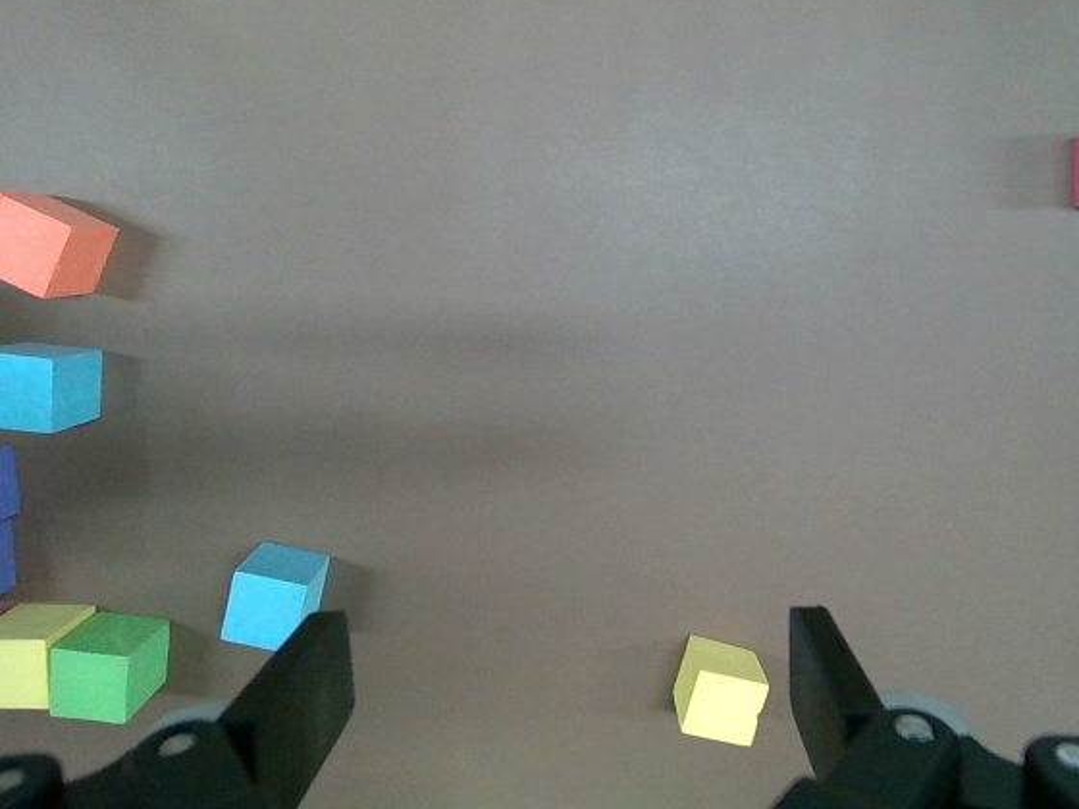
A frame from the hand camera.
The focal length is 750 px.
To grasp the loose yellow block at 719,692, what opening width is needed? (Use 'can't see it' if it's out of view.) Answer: Approximately 0.078 meters.
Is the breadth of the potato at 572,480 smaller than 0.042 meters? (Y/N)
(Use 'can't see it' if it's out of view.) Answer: can't see it
